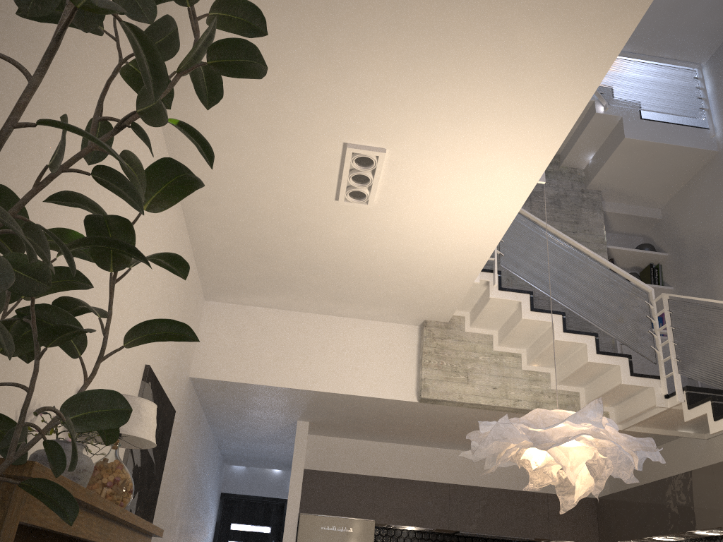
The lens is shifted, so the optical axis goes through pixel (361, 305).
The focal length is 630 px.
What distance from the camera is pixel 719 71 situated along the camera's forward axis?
674 cm

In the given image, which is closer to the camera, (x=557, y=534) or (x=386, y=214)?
(x=386, y=214)

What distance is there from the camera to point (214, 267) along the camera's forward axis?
5702 mm

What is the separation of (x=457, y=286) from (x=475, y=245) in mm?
734

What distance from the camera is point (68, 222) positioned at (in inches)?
107

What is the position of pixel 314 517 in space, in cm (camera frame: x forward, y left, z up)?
(675, 51, -229)

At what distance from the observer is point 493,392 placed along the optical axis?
20.2ft

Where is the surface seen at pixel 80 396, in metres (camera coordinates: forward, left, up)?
(1.45, 0.65, -0.21)

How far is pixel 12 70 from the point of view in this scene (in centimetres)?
209

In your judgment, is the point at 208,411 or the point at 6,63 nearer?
the point at 6,63

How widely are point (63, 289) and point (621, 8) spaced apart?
9.03 ft

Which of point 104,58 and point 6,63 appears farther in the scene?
point 104,58

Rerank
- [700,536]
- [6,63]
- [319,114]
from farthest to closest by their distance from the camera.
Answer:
1. [700,536]
2. [319,114]
3. [6,63]

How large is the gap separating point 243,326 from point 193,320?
590 mm

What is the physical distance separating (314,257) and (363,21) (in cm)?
249

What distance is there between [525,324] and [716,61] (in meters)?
3.82

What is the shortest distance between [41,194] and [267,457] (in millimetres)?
7497

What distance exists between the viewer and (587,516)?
24.5ft

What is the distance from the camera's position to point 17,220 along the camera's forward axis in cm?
193

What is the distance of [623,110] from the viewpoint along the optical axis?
668cm

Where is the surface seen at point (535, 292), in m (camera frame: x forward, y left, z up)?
(6.68, -1.86, 0.14)

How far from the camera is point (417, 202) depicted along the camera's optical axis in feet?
14.8

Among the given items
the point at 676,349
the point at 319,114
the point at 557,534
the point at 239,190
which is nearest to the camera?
the point at 319,114
